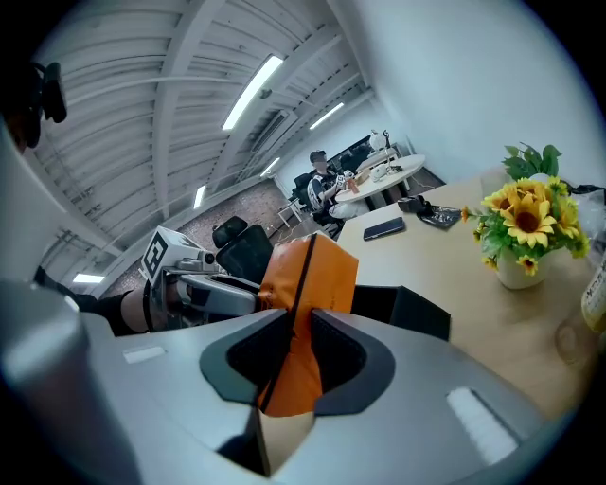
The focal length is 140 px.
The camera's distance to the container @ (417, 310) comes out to 0.18 metres.
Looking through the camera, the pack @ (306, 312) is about 0.11 metres away.
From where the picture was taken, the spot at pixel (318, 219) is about 2.21 metres away.
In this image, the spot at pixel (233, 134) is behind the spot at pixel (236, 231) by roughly 1.30 metres.
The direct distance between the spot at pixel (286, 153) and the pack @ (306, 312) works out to 5.77 metres.
